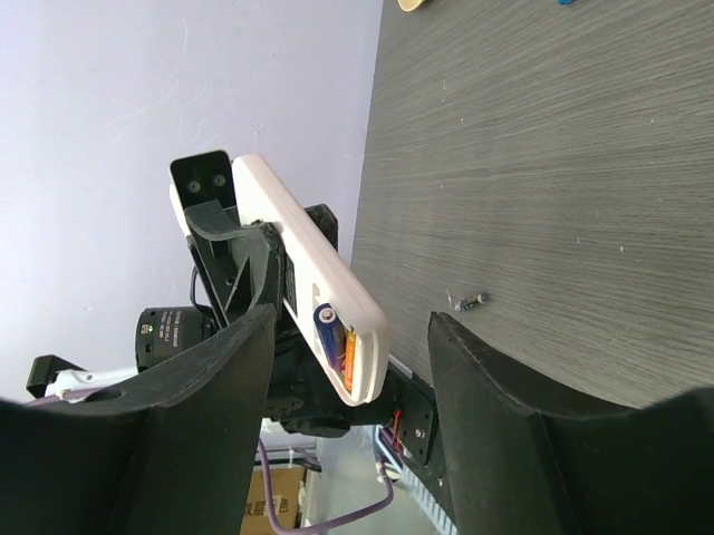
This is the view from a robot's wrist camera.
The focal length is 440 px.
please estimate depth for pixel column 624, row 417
4cm
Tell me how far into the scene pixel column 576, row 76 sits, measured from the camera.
32cm
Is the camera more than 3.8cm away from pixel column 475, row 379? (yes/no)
Yes
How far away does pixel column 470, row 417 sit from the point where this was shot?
10cm
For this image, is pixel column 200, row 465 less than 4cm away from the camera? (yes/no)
No
